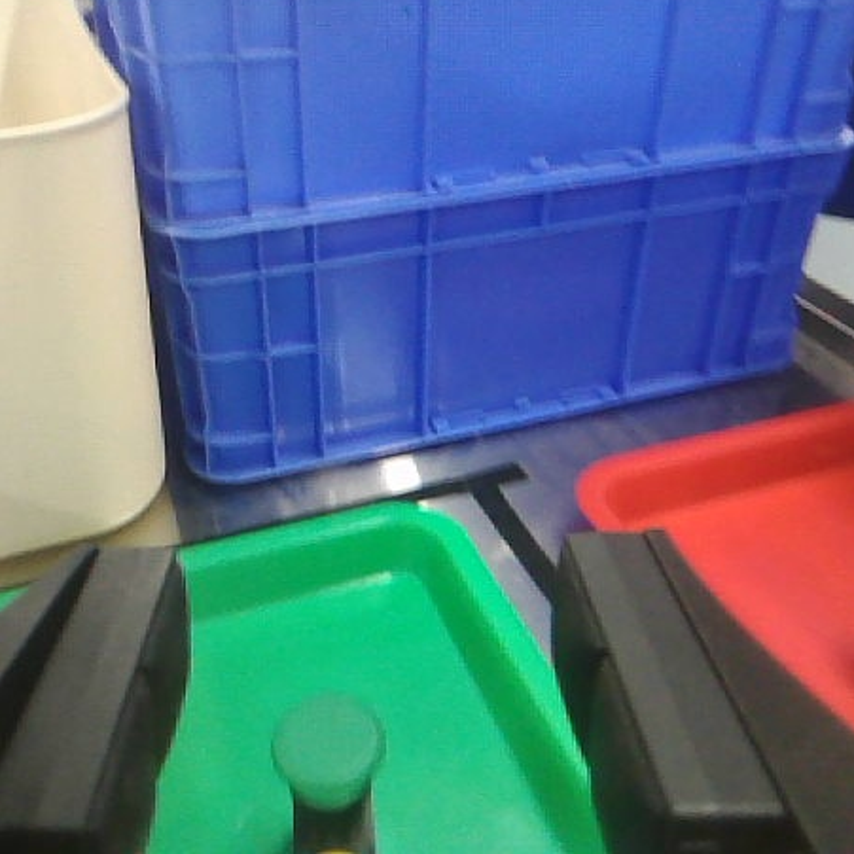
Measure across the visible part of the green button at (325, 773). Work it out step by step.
Physical size ≈ 3.0 cm
Edges: (281, 773), (375, 773)
Apparent size = 375 − 281 = 94 px
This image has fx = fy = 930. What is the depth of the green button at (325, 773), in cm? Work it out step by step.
Depth = focal length × physical size / apparent size = 930 × 3.0 / 94 = 29.7 cm
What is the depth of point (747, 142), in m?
0.537
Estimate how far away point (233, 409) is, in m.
0.519
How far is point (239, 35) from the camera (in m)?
0.421
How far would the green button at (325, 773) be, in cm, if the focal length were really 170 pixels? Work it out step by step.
Depth = focal length × physical size / apparent size = 170 × 3.0 / 94 = 5.4 cm
